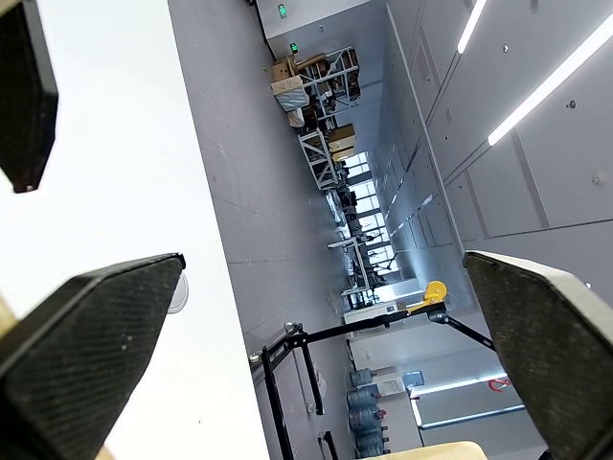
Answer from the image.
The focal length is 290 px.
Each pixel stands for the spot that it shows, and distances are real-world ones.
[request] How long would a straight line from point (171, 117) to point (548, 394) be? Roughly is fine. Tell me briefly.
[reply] The distance of point (171, 117) from point (548, 394) is about 18 inches.
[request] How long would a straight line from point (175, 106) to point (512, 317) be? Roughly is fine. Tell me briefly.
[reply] The distance of point (175, 106) from point (512, 317) is about 18 inches.
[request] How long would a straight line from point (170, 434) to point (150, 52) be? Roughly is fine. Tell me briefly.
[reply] The distance of point (170, 434) from point (150, 52) is about 17 inches.
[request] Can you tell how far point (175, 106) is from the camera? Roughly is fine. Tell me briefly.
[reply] Point (175, 106) is at a depth of 16 inches.
